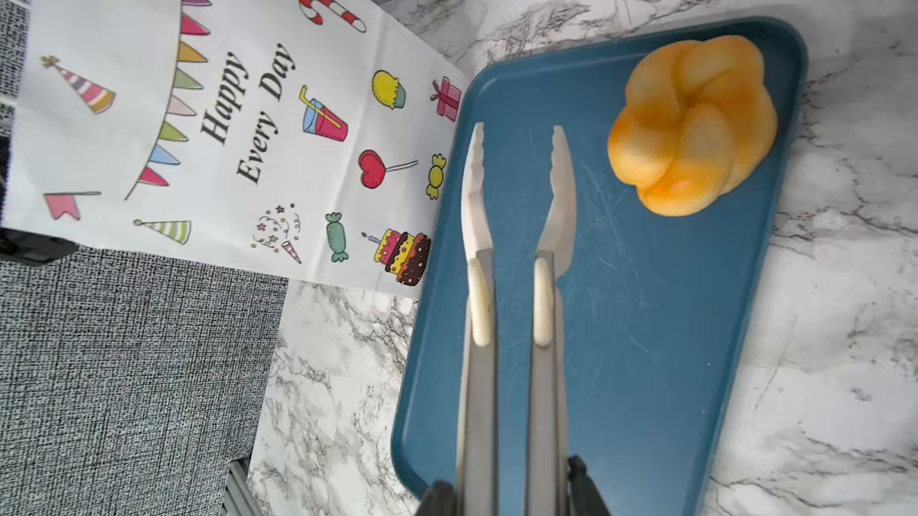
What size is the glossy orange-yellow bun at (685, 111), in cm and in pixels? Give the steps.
Actual span ~ 9.5 cm
Edges: (670, 44), (708, 204)
Span in the image = sqrt((708 - 670)**2 + (204 - 44)**2) = 164 px
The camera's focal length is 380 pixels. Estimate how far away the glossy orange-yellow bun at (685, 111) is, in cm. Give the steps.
Distance from the camera = focal length * actual span / span in the image = 380 * 9.5 / 164 = 22.0 cm
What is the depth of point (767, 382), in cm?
21.2
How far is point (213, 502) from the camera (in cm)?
66.3
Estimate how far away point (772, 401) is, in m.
0.210
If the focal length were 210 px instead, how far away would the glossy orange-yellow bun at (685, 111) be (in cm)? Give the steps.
Distance from the camera = focal length * actual span / span in the image = 210 * 9.5 / 164 = 12.2 cm
